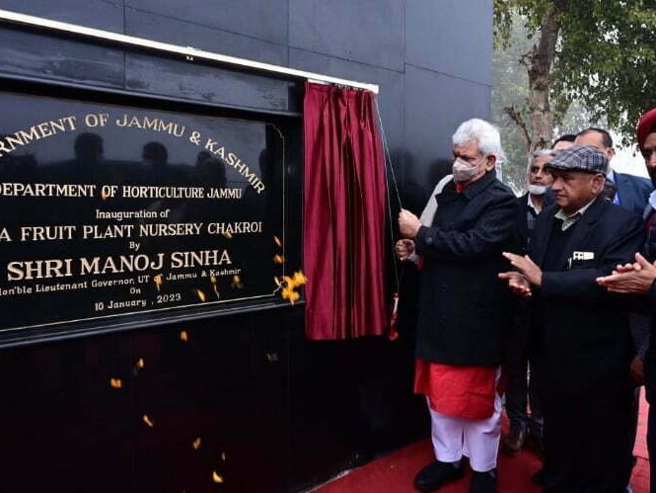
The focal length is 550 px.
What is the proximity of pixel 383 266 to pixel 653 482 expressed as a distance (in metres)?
1.76

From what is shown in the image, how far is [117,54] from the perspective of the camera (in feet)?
7.86

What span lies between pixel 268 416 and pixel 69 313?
120 cm

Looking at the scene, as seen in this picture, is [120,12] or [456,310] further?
[456,310]

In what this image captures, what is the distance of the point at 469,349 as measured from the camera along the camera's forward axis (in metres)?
2.93

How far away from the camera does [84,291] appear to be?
7.92ft

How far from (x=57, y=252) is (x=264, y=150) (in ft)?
3.71

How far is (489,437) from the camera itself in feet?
10.2

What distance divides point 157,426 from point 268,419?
64cm

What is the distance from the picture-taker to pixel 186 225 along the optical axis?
8.78 feet

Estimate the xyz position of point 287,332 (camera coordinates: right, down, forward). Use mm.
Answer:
(-223, 476, 3078)

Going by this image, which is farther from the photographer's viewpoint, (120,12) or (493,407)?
(493,407)

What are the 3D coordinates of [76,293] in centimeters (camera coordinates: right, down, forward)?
(-107, 20, 239)

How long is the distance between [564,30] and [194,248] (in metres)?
8.69

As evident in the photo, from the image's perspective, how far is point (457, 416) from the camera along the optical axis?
118 inches

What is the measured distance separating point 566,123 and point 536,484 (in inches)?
1244

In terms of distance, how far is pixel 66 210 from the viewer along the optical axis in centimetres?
234

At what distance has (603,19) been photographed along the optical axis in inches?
346

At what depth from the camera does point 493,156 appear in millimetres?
2997

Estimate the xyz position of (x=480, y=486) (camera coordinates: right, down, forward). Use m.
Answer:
(0.86, 1.35, 3.10)
